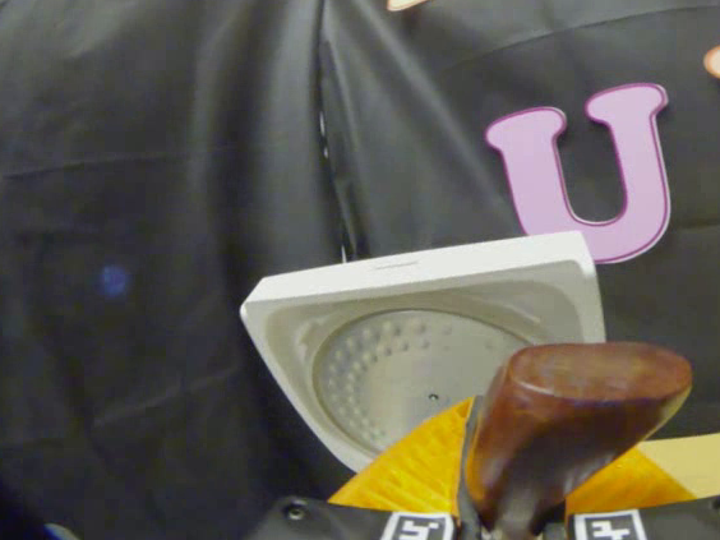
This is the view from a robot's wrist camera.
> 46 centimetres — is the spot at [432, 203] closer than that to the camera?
no
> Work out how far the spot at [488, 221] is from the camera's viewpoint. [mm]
628 millimetres from the camera.
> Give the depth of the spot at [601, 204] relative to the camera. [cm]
51.1 centimetres.
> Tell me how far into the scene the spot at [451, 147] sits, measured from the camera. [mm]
The depth is 637 millimetres.
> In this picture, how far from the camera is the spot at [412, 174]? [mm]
Estimated at 681 millimetres.
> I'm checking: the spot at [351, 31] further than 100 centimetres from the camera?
no
